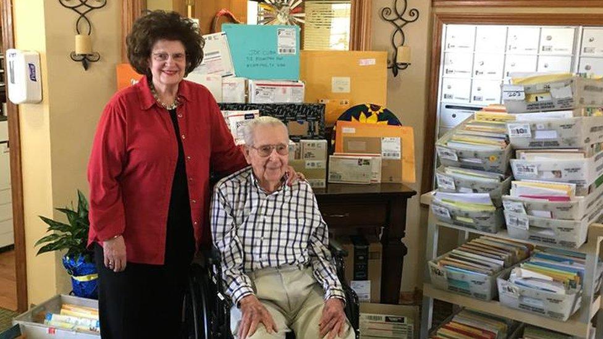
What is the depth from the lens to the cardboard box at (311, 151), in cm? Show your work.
Edge pixels: (300, 149), (327, 149)
True size across the line of sight ≈ 11.5 cm
Apparent size = 327 - 300 = 27 px
Focal length ≈ 590 px
Depth = focal length × true size / apparent size = 590 × 11.5 / 27 = 251.3 cm
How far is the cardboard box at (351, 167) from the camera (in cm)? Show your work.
Edge pixels: (328, 169), (374, 170)
True size across the line of sight ≈ 19.9 cm
Apparent size = √((374 - 328)² + (170 - 169)²) = 46 px
Depth = focal length × true size / apparent size = 590 × 19.9 / 46 = 255.2 cm
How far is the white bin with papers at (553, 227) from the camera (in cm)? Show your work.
Edge pixels: (505, 219), (602, 215)
True size across the line of sight ≈ 35.2 cm
Apparent size = √((602 - 505)² + (219 - 215)²) = 97 px
Depth = focal length × true size / apparent size = 590 × 35.2 / 97 = 214.1 cm
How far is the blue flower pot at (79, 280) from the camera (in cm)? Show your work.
Edge pixels: (80, 255), (80, 297)
True size across the line of sight ≈ 17.2 cm
Apparent size = 297 - 255 = 42 px
Depth = focal length × true size / apparent size = 590 × 17.2 / 42 = 241.6 cm
